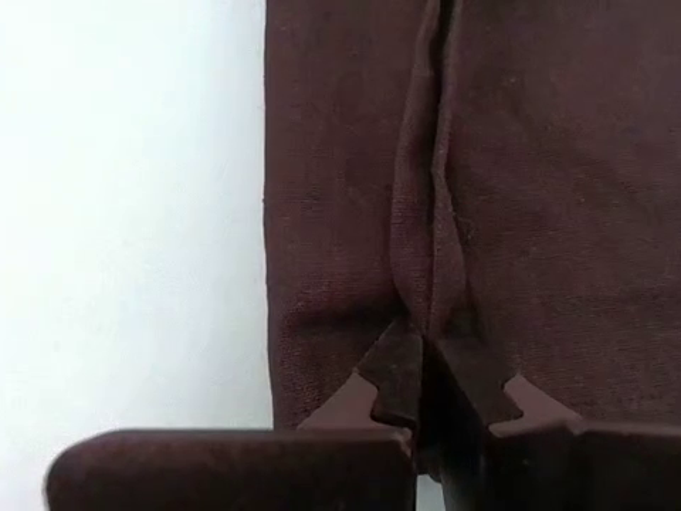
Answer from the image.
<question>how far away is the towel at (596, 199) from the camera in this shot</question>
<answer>0.129 m, roughly.</answer>
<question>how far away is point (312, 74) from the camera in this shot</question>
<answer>0.139 m, roughly.</answer>
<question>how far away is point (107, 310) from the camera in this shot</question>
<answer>0.153 m, roughly.</answer>
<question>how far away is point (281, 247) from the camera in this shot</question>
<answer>0.127 m, roughly.</answer>
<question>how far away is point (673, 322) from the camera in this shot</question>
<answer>0.119 m, roughly.</answer>
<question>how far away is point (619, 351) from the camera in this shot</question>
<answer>0.117 m, roughly.</answer>
